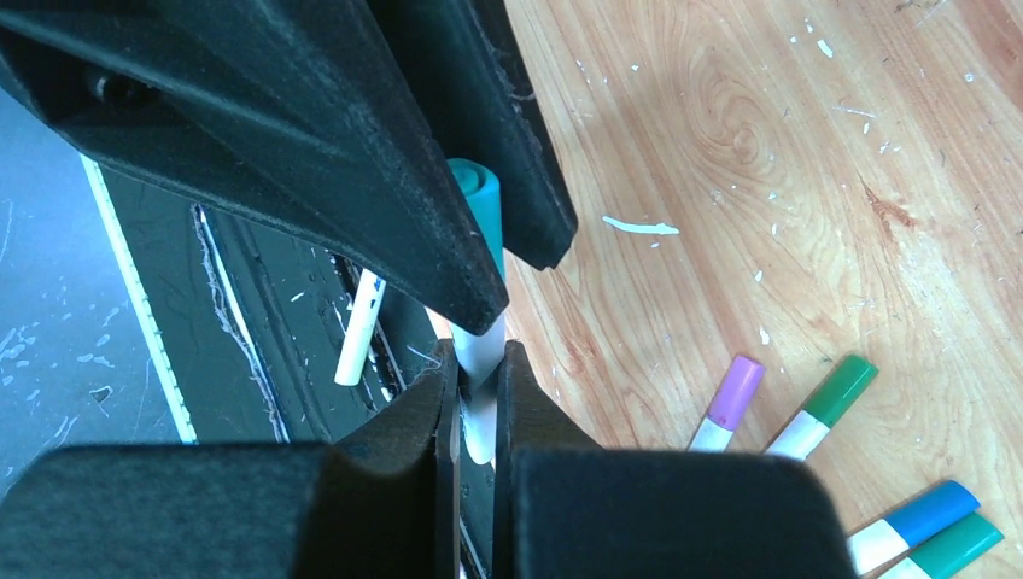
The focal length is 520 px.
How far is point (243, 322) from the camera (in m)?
0.280
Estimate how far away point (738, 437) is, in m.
0.223
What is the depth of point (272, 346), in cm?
27.7
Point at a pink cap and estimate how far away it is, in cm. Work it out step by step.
Pixel: (736, 391)
Endpoints: (719, 425), (751, 360)
Size in pixels = √((751 − 719)² + (425 − 360)²) = 72 px
Actual size ≈ 3.0 cm
Depth = focal length × actual size ÷ size in pixels = 520 × 3.0 ÷ 72 = 21.7 cm
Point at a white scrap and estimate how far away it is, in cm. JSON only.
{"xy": [633, 228], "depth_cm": 23.5}
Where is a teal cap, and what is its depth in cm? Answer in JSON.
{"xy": [478, 181], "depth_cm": 8.4}
